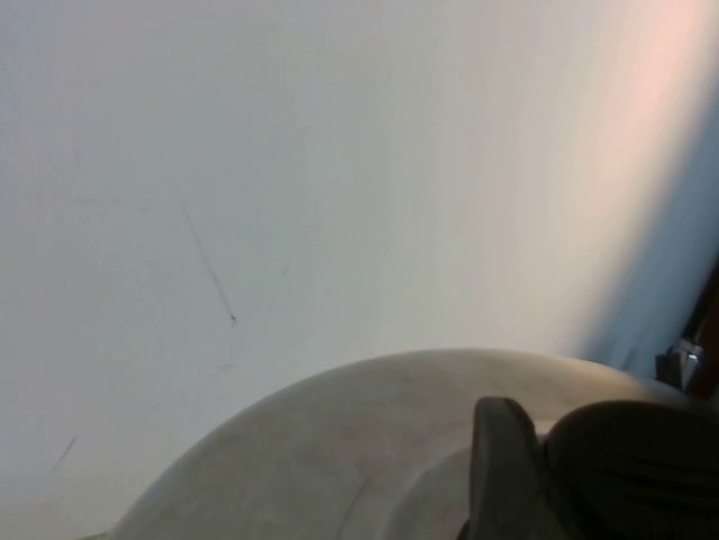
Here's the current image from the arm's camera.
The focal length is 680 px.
Q1. I'd like the distance from the camera to the spot at pixel 492,473. Answer in a sentence.
A1. From the look of it, the spot at pixel 492,473 is 8.5 centimetres from the camera.

Q2. The spot at pixel 491,429 and the spot at pixel 530,515: which is further from the camera? Answer in a sentence.
A2. From the camera's viewpoint, the farther of the spot at pixel 491,429 and the spot at pixel 530,515 is the spot at pixel 491,429.

Q3. Less than 5 centimetres between the lens and the spot at pixel 515,479? True or false?
A3. False.

Q4. Could you estimate how far the spot at pixel 527,429 is from the camera? Answer in a sentence.
A4. The spot at pixel 527,429 is at a depth of 9.8 centimetres.

